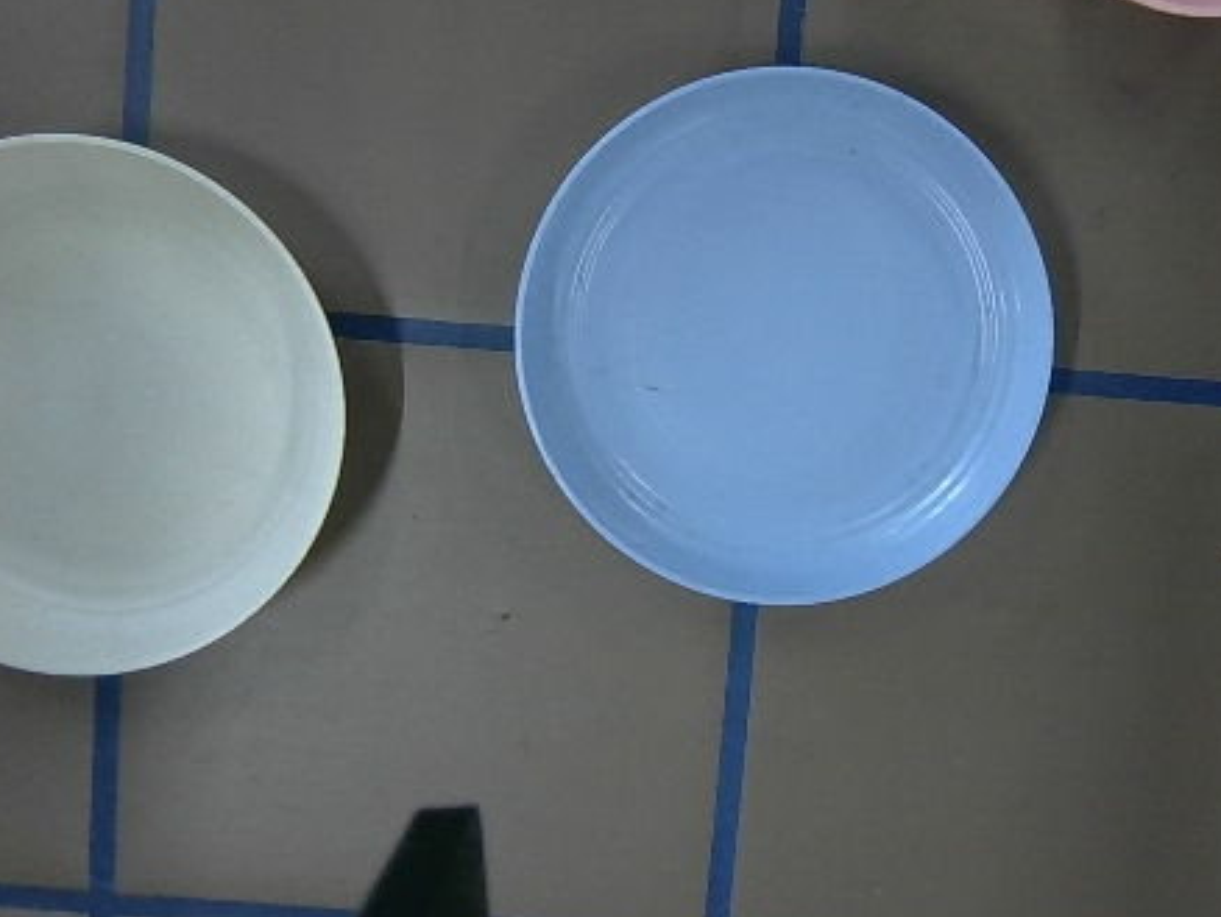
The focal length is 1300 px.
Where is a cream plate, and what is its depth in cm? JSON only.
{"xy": [90, 405], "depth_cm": 49.6}
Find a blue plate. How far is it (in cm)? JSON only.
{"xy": [787, 330], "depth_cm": 50.3}
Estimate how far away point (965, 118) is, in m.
0.502
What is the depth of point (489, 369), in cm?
50.6
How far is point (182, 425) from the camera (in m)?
0.498
